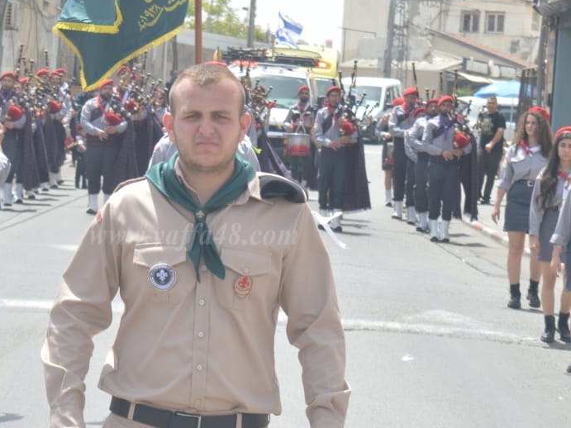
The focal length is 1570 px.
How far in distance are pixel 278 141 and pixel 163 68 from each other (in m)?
31.5

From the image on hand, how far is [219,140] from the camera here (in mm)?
4235

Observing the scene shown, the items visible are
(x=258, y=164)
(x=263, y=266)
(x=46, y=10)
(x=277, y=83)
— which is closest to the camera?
(x=263, y=266)

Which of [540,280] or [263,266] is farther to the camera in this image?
[540,280]

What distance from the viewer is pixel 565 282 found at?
39.2 feet

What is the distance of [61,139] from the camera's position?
99.4 feet

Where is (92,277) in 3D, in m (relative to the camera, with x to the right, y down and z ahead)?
(-0.53, 0.17, 4.29)

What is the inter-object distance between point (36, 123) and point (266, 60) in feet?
45.2

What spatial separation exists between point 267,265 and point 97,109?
19292 mm

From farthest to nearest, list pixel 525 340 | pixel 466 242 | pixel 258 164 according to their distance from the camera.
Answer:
pixel 466 242
pixel 525 340
pixel 258 164

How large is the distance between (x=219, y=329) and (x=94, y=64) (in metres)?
4.49

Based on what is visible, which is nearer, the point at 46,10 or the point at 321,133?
the point at 321,133

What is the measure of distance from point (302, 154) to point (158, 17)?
65.2 feet

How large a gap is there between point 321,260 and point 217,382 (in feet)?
1.55

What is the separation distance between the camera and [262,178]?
14.3 feet

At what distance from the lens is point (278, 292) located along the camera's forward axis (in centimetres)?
436

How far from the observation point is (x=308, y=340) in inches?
170

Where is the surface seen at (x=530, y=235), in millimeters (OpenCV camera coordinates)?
(2144, 186, 13996)

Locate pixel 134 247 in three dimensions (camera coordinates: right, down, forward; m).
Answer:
(-0.41, 0.09, 4.26)

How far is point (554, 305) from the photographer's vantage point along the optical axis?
13678mm

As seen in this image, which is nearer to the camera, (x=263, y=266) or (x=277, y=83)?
(x=263, y=266)

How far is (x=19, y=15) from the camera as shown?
46832mm

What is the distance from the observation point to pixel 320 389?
14.0 feet
